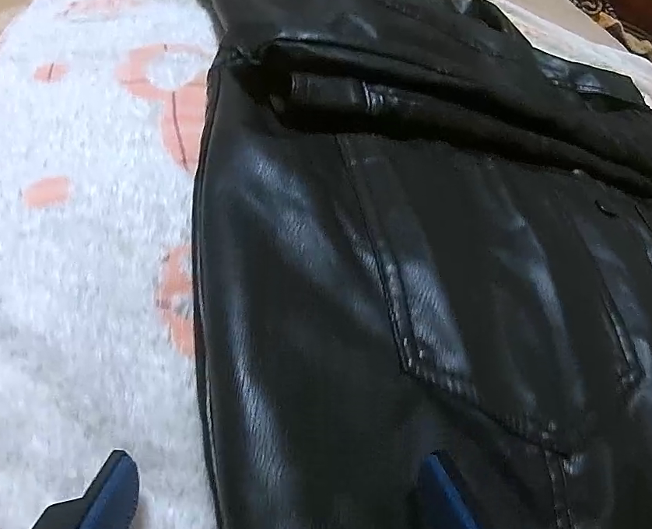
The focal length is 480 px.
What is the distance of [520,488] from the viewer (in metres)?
0.129

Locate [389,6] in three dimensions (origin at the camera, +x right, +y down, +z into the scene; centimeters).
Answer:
(5.1, -19.2, 31.6)

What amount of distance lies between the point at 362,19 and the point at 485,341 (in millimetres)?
220

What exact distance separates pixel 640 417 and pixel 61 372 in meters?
0.216

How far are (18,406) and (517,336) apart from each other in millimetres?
169

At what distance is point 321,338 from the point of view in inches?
5.65

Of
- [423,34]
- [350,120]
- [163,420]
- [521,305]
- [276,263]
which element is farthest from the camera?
[423,34]

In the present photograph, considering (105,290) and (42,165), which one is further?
(42,165)

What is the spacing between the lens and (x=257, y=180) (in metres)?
0.175

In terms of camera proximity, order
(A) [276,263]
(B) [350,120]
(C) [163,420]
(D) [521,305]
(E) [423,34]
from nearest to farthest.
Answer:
1. (C) [163,420]
2. (A) [276,263]
3. (D) [521,305]
4. (B) [350,120]
5. (E) [423,34]

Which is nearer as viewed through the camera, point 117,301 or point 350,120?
point 117,301

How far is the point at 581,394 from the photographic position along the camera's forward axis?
0.157 metres

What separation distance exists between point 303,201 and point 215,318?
5.8 centimetres

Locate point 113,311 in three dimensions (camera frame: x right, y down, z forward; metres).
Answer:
(-0.068, 0.014, 0.142)

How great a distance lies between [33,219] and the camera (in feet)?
0.506

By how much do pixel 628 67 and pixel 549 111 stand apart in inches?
27.11

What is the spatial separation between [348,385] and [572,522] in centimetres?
9.0

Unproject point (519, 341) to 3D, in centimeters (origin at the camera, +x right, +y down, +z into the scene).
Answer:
(7.2, 2.6, 16.4)

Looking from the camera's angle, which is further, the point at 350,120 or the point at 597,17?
the point at 597,17

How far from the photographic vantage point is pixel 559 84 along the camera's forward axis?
0.359m

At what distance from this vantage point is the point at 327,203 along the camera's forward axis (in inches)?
7.00

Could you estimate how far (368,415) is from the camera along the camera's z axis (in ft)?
0.434

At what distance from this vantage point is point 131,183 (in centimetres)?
18.3
